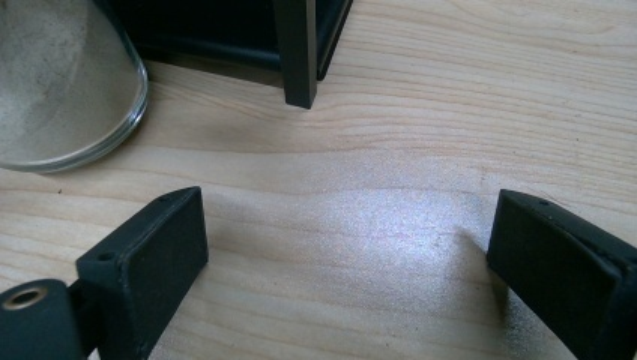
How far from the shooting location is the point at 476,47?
0.498 ft

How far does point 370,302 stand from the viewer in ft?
0.38

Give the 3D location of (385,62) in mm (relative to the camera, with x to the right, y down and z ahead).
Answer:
(31, -54, 151)

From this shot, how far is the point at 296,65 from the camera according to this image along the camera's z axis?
121 millimetres

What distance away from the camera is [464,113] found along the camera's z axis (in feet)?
0.46

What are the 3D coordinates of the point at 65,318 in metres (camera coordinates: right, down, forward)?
(-0.040, 0.022, 0.052)

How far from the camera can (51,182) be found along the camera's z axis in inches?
5.39

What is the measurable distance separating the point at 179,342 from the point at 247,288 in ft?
0.09

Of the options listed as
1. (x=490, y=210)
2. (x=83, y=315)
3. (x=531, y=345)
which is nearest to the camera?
(x=83, y=315)

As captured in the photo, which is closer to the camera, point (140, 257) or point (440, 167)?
point (140, 257)

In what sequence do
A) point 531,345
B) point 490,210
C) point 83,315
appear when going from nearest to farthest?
point 83,315
point 531,345
point 490,210

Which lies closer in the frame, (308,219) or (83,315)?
(83,315)

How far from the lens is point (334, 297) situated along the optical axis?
0.383 feet

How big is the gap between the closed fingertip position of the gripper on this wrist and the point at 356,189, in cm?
2.0

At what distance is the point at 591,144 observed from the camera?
0.433 ft

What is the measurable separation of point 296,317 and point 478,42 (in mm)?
145

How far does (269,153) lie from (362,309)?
71 mm

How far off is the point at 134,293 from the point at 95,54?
89 millimetres

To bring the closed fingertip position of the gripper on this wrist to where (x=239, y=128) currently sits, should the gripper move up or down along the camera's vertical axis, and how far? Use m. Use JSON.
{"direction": "up", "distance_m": 0.029}

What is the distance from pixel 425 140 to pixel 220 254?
0.09 metres

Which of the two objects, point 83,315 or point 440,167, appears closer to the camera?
point 83,315

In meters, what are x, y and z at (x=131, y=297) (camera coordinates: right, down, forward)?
(-0.035, 0.022, 0.061)

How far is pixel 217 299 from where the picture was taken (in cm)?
11.7

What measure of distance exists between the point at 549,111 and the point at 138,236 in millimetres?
159

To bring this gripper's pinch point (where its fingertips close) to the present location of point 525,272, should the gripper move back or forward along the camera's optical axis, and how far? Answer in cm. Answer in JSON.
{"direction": "back", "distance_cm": 3.1}

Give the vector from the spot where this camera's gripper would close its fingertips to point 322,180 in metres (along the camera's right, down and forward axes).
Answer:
(-0.007, -0.006, 0.020)

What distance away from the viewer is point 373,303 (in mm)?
116
